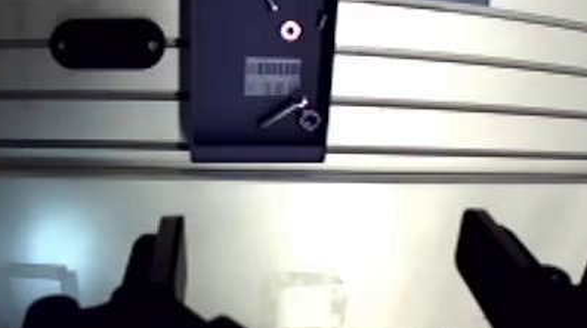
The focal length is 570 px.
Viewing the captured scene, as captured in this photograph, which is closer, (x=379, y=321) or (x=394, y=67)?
(x=394, y=67)

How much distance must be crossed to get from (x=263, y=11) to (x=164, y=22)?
0.088 metres

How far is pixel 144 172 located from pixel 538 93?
1.381ft

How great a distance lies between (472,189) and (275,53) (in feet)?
0.853

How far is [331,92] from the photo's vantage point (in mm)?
538

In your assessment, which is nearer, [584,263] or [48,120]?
[48,120]

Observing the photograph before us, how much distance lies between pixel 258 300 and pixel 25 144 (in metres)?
0.296

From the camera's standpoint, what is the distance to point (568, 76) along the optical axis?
1.871 ft

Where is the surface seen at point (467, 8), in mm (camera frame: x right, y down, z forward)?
(174, -151, 525)

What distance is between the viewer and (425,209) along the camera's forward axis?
59.4cm

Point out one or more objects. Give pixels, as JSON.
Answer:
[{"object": "ring", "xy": [311, 121]}]

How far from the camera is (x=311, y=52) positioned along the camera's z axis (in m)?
0.509

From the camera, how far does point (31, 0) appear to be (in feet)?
1.482

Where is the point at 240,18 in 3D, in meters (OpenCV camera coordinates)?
(-0.045, -0.128, 0.486)

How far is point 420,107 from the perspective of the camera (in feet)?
1.839

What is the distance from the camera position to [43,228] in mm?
530

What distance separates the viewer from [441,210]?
1.964 feet

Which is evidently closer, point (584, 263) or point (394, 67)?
point (394, 67)
